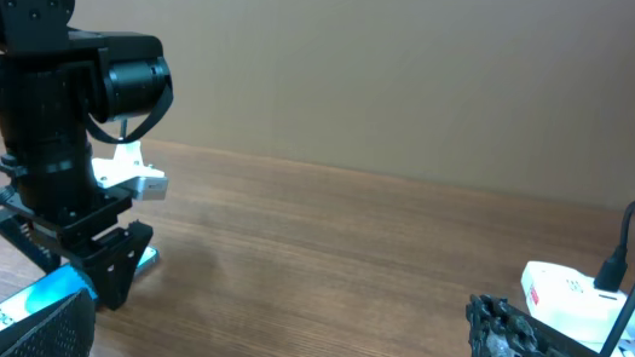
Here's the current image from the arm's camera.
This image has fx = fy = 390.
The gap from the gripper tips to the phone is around 342 mm.
